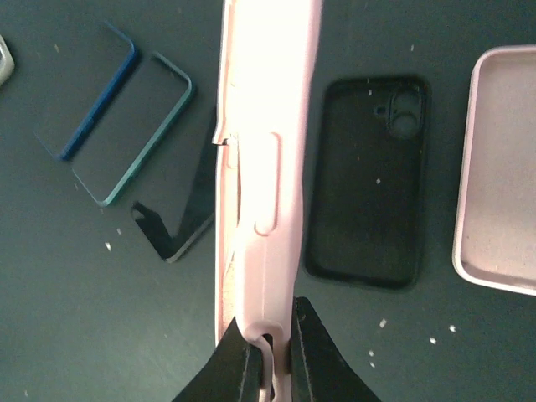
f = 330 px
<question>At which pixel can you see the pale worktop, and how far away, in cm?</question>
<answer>I can't find the pale worktop in this picture.</answer>
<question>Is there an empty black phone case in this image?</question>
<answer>Yes.</answer>
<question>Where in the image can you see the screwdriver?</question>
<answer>I can't find the screwdriver in this picture.</answer>
